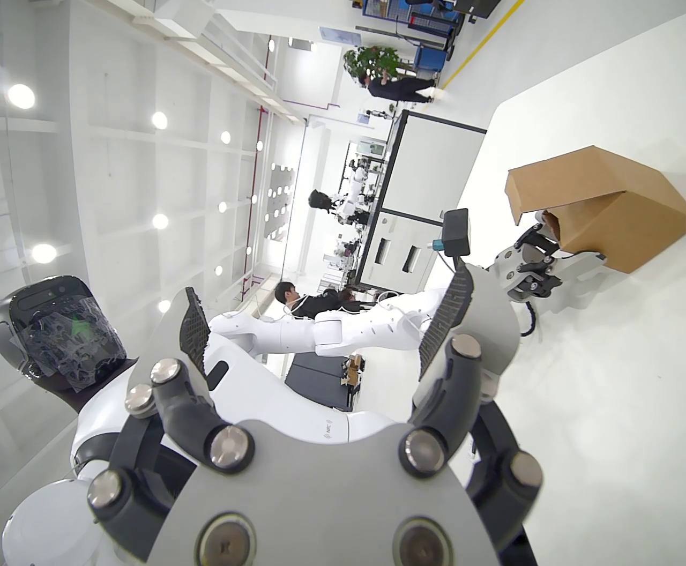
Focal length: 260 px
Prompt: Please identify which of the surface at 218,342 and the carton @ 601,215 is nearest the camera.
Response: The carton @ 601,215 is closest.

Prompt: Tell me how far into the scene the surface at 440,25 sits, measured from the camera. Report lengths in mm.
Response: Roughly 3873 millimeters.

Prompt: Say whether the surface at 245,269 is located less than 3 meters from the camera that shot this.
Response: no

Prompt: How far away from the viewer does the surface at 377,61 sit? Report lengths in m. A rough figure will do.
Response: I'd say 4.77 meters.

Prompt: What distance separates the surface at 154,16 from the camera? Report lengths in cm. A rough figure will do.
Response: Somewhere near 296 centimeters.

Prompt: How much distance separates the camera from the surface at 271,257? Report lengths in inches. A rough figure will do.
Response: Looks like 272 inches.

